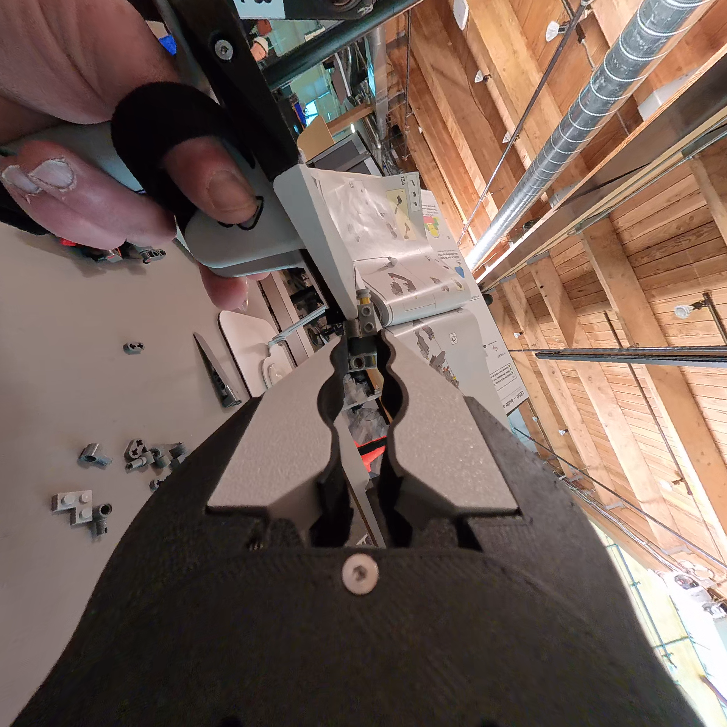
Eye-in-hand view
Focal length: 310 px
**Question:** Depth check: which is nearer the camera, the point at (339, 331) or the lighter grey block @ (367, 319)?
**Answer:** lighter grey block @ (367, 319)

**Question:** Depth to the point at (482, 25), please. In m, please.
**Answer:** 3.168

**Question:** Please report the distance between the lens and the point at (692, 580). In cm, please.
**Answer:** 322.5

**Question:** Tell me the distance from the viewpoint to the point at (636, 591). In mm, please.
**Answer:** 4997

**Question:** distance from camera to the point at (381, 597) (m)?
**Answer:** 0.047

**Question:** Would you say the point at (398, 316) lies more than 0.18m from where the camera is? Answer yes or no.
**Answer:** yes

